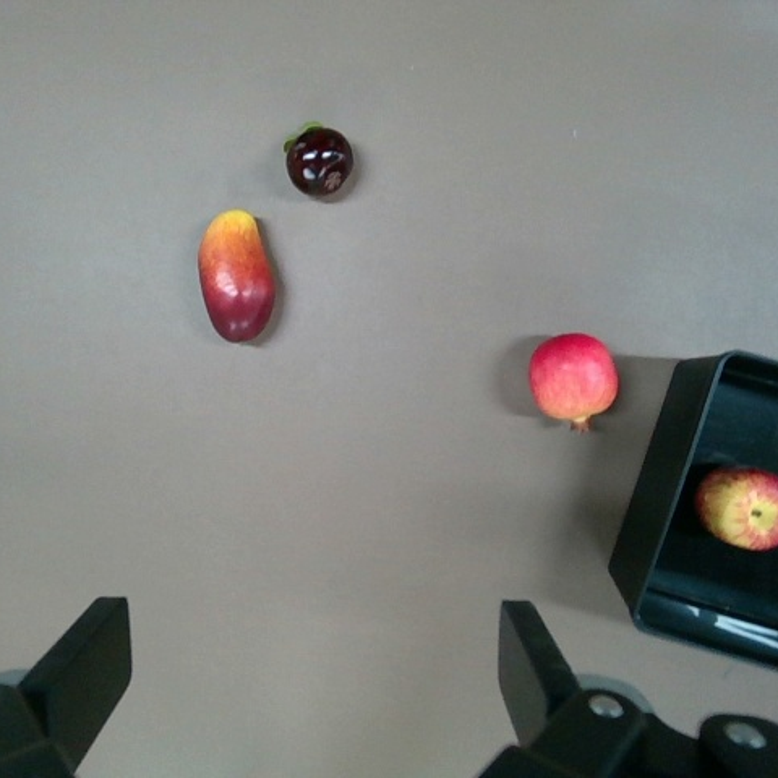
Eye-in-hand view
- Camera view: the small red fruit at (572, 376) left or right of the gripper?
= right
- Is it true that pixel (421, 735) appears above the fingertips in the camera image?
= no
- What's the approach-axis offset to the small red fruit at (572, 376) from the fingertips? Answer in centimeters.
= 37.2
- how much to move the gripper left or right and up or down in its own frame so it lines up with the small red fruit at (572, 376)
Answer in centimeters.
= right: 19.5, up: 4.6
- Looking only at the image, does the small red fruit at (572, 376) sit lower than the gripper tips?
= no
